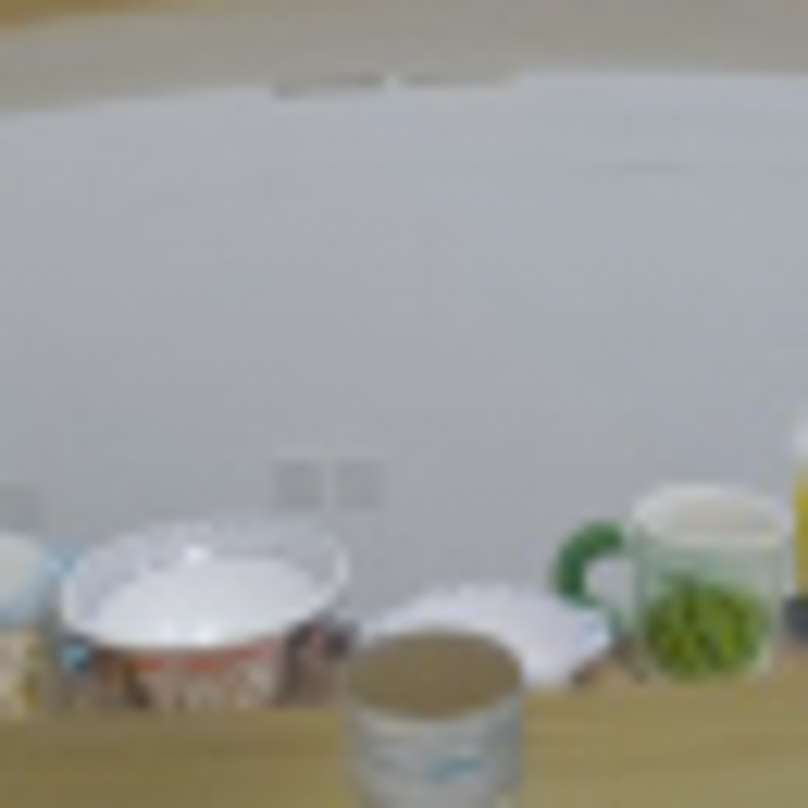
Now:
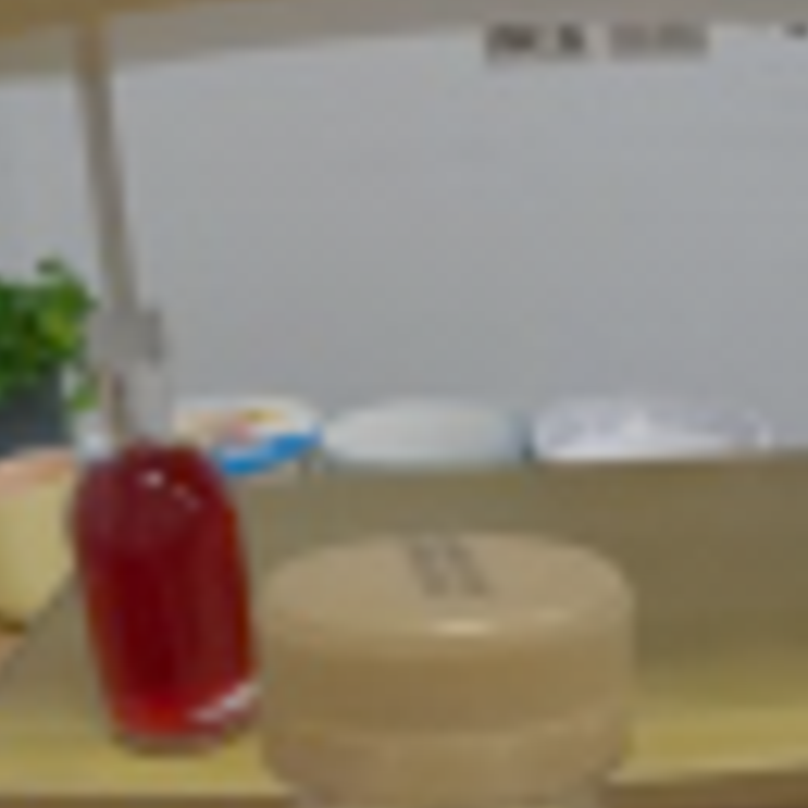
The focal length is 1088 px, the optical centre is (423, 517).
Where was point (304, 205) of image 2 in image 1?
[88, 250]
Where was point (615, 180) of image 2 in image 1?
[413, 218]
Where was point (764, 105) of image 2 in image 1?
[577, 135]
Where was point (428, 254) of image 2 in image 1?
[217, 300]
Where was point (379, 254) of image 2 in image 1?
[166, 301]
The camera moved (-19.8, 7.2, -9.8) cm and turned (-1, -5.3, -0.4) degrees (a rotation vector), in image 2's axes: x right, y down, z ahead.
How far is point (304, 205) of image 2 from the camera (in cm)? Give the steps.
Match in image 1: (88, 250)
Lens distortion: too large to triangulate
Depth ≈ 197.8 cm
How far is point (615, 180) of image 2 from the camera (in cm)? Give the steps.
Match in image 1: (413, 218)
Lens distortion: too large to triangulate
Depth ≈ 193.5 cm
